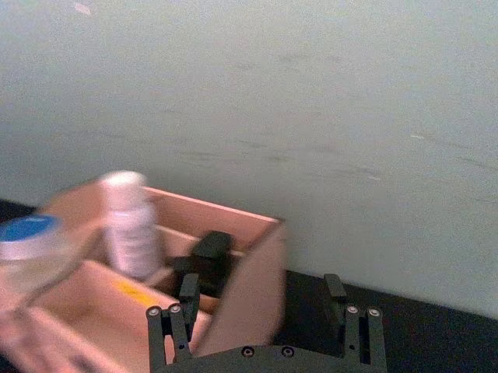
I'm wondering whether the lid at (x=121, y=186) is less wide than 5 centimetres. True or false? true
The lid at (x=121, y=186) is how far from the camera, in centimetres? 26.3 centimetres
